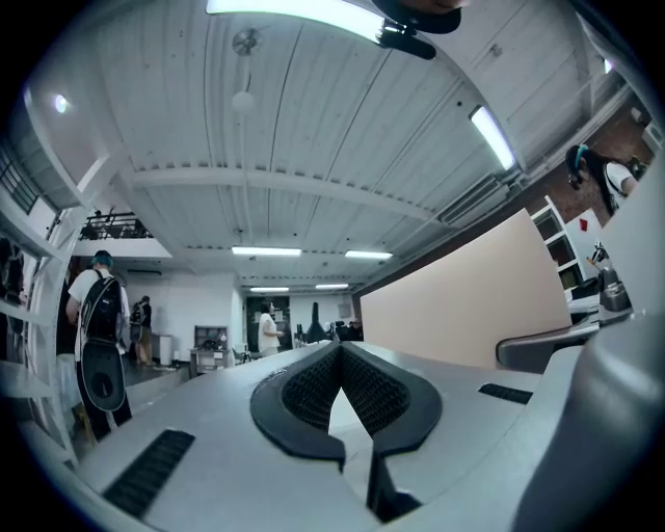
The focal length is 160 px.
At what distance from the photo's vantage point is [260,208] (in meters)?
2.208

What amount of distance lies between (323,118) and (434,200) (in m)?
2.342

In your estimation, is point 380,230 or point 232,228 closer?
point 232,228

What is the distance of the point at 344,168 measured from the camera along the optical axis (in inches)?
71.69

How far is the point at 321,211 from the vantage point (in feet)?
8.248

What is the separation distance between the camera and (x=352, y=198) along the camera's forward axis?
209.2cm

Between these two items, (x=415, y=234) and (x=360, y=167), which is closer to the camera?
(x=360, y=167)

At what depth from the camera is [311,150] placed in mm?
1530

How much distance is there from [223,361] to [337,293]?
4.170 metres

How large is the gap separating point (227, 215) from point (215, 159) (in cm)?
101.7

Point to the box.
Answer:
(469, 302)

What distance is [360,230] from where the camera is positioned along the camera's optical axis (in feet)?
10.373

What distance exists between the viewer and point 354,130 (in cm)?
136.6

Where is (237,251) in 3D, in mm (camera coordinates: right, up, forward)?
(-1699, 211, 2432)

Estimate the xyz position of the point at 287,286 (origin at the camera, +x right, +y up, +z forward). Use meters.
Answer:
(-1.657, -0.746, 5.132)

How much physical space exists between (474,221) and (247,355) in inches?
233.56

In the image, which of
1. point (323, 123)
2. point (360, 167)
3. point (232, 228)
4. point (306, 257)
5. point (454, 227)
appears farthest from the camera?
point (306, 257)

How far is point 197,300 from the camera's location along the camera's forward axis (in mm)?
3324
